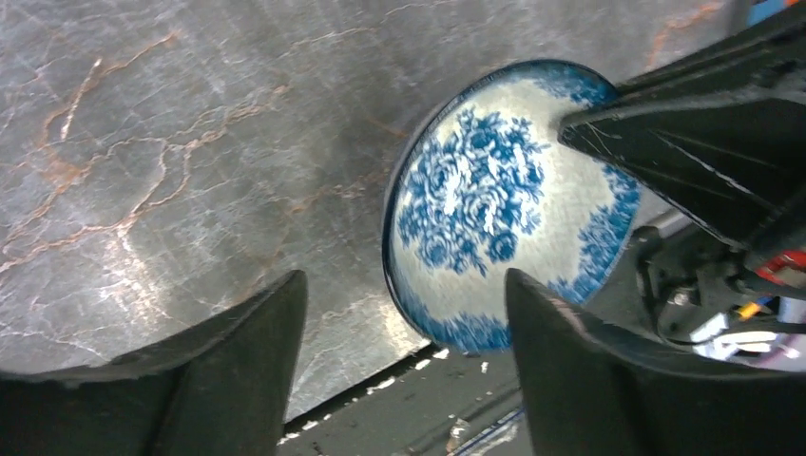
Centering the tool tip on the blue-and-white bowl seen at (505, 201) calls for a sideways translation of 4.9cm right.
Measured from the camera, the blue-and-white bowl is 20.1cm away.
